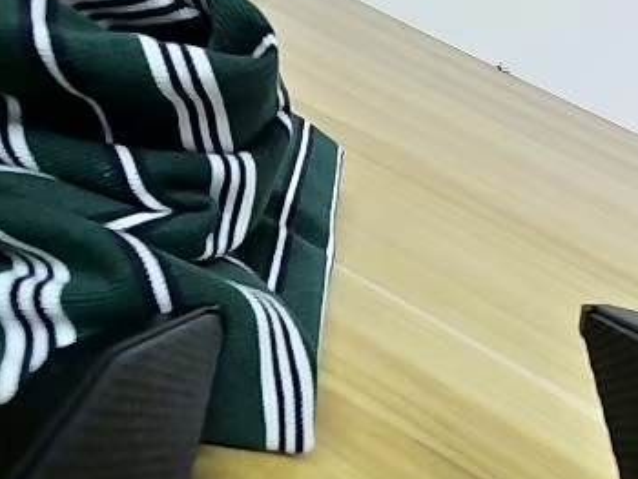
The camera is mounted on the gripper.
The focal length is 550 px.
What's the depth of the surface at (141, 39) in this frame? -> 11.2 centimeters
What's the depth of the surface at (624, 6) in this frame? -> 48.2 centimeters
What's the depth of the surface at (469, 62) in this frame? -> 53.3 centimeters
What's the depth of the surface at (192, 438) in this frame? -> 8.8 centimeters
